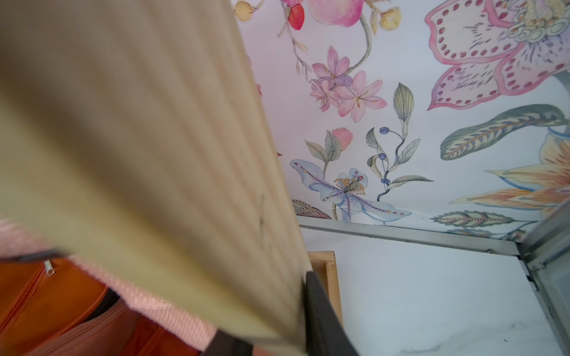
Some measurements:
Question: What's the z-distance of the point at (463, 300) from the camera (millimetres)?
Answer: 284mm.

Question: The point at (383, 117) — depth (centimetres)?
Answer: 26.1cm.

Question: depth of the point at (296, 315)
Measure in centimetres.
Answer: 7.5cm.

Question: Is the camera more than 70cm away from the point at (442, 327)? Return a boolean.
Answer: False

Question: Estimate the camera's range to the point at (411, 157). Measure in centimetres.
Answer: 29.0cm.

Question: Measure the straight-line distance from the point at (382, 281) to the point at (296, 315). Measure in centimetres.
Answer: 31.9cm.

